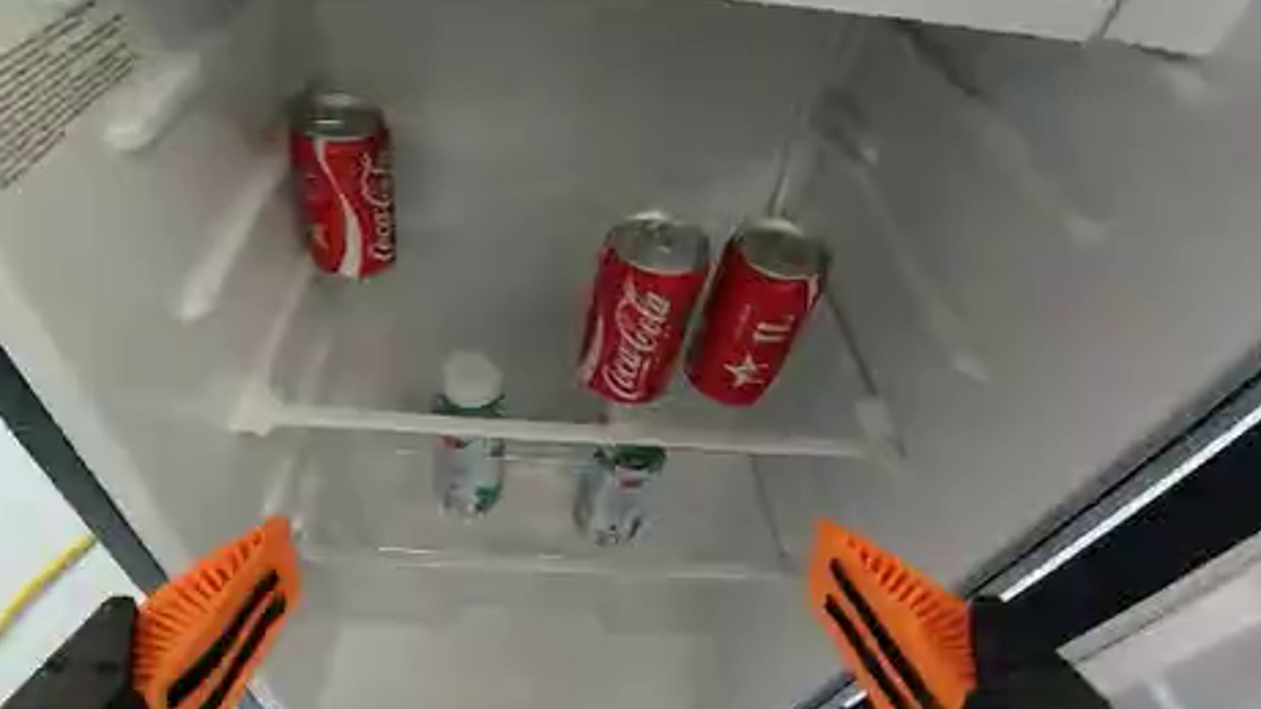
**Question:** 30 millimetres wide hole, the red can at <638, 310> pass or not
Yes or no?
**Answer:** no

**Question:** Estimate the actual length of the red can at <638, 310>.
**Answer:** 111 millimetres

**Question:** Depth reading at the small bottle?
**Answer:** 509 millimetres

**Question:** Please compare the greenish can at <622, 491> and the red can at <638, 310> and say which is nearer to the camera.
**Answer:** the red can

